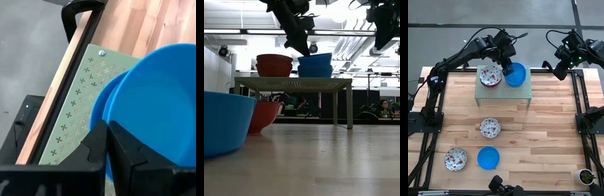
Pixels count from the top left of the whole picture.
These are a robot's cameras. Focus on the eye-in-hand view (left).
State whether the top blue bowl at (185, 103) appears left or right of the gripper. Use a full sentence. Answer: For alignment with the top blue bowl at (185, 103), the direction of travel is right.
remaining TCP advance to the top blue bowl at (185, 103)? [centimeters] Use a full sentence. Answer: To be level with the top blue bowl at (185, 103), the gripper must still advance 4.6 centimeters.
